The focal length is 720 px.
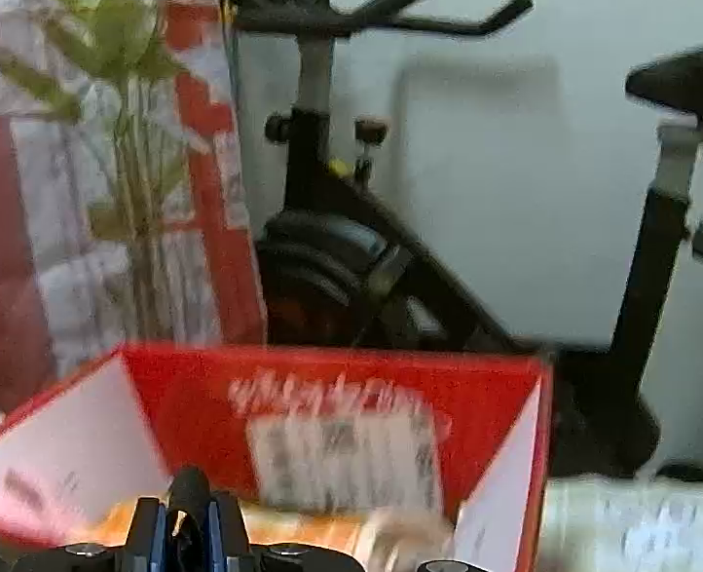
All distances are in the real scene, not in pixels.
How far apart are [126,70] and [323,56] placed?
1.120ft

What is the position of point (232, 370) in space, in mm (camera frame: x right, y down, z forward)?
(-81, 57, 488)

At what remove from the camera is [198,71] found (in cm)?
104.2

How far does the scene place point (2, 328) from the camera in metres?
0.804

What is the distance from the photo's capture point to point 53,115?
2.761 ft

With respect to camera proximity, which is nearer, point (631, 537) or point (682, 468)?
point (631, 537)

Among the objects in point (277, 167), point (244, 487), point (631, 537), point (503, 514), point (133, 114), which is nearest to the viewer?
point (503, 514)

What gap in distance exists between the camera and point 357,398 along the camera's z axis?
465mm

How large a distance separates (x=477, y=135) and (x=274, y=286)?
471mm

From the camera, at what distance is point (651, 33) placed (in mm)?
1113

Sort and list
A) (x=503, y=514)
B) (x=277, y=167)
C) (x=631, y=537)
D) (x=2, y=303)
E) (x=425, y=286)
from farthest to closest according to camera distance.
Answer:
(x=277, y=167), (x=425, y=286), (x=2, y=303), (x=631, y=537), (x=503, y=514)

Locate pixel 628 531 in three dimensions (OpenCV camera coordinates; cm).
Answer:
(20.2, 16.4, 46.7)

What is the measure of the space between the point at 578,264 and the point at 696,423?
36.5 centimetres

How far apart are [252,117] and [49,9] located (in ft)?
1.657

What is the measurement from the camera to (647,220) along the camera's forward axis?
0.932 metres

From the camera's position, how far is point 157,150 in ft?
3.247

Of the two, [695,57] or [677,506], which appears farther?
[695,57]

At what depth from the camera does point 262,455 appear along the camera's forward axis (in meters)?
0.496

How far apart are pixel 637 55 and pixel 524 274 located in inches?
17.91

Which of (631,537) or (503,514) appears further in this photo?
(631,537)

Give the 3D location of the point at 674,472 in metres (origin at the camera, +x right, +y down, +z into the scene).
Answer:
(0.616, 0.322, 1.232)

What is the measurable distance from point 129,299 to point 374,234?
1.367 feet

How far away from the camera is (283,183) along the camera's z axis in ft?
4.143
